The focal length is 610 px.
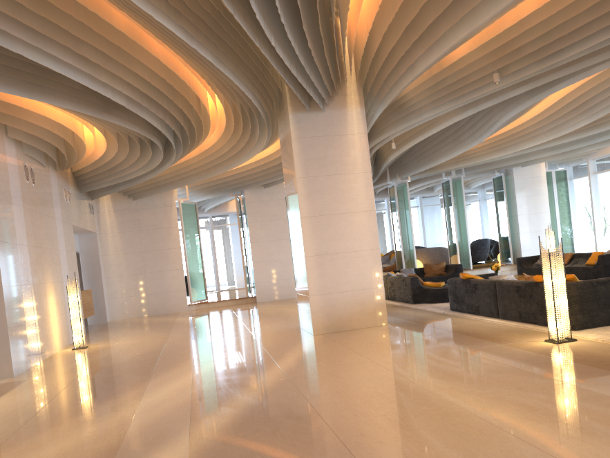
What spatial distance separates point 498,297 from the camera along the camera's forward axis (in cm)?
883

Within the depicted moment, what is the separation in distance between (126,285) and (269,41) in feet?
43.2

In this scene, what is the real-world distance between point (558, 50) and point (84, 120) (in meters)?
7.98

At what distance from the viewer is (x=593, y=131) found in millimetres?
15006

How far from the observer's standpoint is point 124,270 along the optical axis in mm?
18753

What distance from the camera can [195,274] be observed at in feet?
64.1

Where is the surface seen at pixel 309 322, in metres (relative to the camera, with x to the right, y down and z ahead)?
(0.07, 1.51, 9.92)

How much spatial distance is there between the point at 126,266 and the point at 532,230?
44.1 feet

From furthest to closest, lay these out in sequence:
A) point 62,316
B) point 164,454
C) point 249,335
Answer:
point 62,316 → point 249,335 → point 164,454

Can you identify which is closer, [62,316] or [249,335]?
[249,335]

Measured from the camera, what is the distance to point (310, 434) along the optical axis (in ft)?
14.0

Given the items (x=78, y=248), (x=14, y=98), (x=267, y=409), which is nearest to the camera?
(x=267, y=409)

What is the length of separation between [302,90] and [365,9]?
1.72 meters

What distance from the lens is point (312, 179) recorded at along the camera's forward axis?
980cm

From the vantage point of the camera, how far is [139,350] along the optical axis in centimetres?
1037

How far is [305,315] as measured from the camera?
1025cm

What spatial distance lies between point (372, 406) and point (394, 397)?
0.96 feet

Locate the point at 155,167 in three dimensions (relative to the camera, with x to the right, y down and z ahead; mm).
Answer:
(-3179, -1303, 13403)

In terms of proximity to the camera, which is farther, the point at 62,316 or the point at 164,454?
the point at 62,316

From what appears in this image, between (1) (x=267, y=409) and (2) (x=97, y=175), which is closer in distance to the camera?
(1) (x=267, y=409)

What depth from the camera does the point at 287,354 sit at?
8001mm

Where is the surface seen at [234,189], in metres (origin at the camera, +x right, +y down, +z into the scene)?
(-2.18, -1.20, 19.40)

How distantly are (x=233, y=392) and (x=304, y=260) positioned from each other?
3.99m
